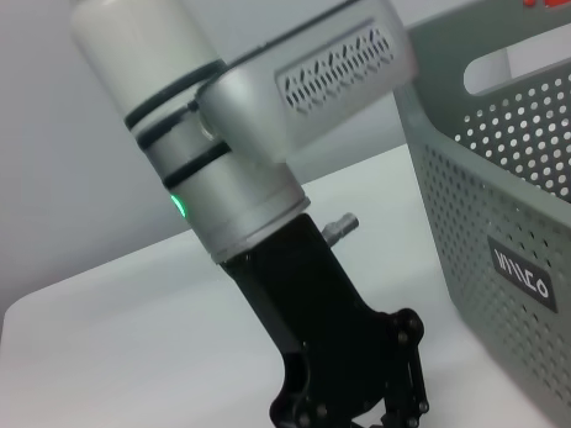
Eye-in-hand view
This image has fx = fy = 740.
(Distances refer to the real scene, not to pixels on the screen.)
Measure the point at x=222, y=225 to the point at x=302, y=170, straight line.
19.6 inches
The point at x=302, y=170 or the point at x=222, y=225, farther from camera?
the point at x=302, y=170
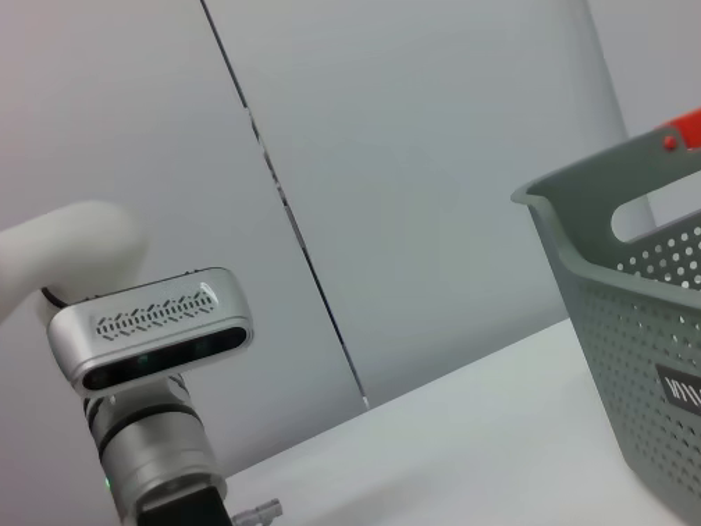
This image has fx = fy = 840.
Measure the point at x=562, y=337 to the point at x=547, y=452, straight line.
8.9 inches
The point at x=493, y=121 or the point at x=472, y=441, farther from camera?
the point at x=493, y=121
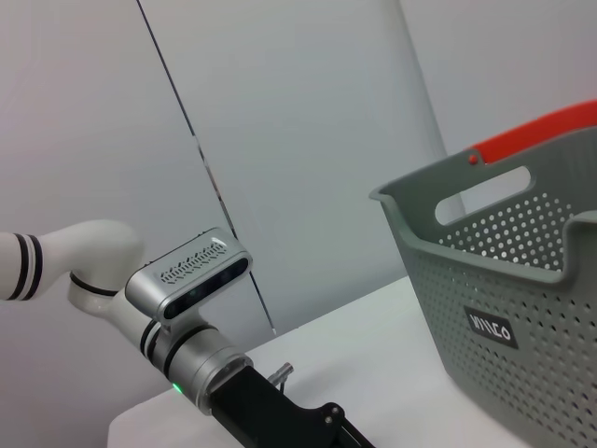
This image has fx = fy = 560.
Measure the point at x=69, y=63 to the point at x=482, y=263, straight line.
25.0 inches
The point at x=360, y=309 or the point at x=456, y=423, farther from camera?
the point at x=360, y=309
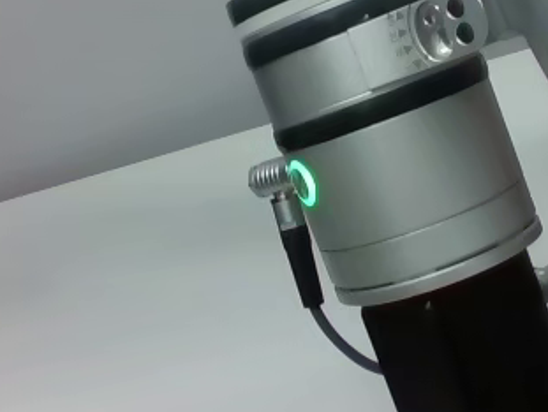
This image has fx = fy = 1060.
Measure the point at x=265, y=296 to the point at x=356, y=300, straight line.
12.4 inches
The point at x=356, y=300 or the point at x=228, y=331, farther from camera?
the point at x=228, y=331
